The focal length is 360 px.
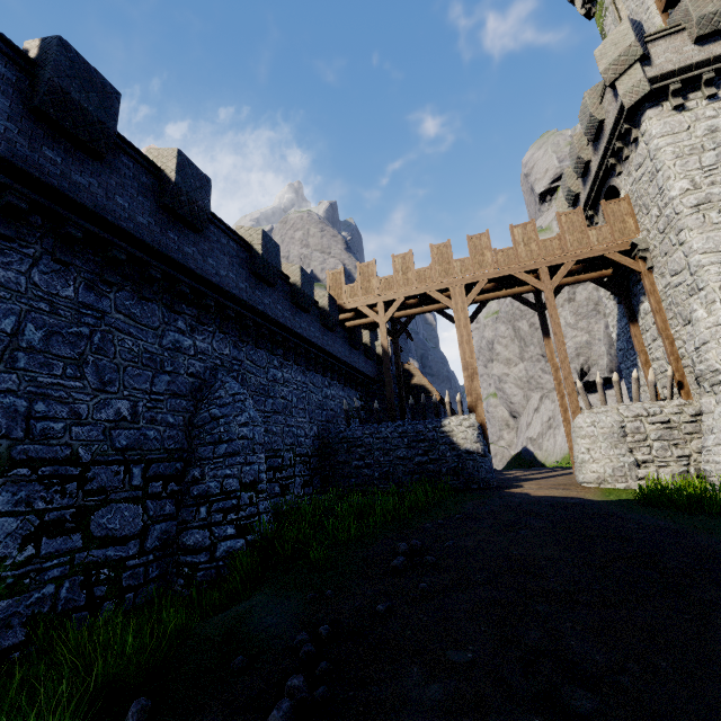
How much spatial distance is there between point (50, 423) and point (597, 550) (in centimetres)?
1106

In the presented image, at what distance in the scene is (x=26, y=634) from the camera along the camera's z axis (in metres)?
6.16

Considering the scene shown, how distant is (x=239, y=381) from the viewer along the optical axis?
41.4 ft

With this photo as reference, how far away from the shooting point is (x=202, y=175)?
10.9m

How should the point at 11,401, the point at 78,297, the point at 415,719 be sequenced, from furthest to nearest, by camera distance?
the point at 78,297
the point at 11,401
the point at 415,719

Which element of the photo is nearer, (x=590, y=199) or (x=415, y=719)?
(x=415, y=719)

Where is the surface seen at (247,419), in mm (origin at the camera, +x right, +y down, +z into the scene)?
(-3371, 1761, 10734)

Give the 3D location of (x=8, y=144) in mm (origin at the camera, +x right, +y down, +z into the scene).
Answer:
(-6447, -3951, 6602)

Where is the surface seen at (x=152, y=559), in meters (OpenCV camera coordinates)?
(-4.92, 4.71, 8.53)

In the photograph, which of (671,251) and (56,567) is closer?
(56,567)

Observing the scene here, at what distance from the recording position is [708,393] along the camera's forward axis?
12453 millimetres

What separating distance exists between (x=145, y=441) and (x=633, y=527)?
1160cm

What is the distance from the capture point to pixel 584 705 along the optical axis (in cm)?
367

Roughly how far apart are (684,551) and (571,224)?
14768 mm

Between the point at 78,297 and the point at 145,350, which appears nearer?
the point at 78,297

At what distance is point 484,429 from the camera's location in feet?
53.1

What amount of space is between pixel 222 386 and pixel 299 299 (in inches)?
252

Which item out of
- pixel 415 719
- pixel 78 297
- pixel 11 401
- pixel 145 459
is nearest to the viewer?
pixel 415 719

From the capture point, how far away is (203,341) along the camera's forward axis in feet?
36.9

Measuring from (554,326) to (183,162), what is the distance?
15522 mm

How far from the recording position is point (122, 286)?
29.2 ft

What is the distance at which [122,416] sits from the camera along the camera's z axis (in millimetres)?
8375

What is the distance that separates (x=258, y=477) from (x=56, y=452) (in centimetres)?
484
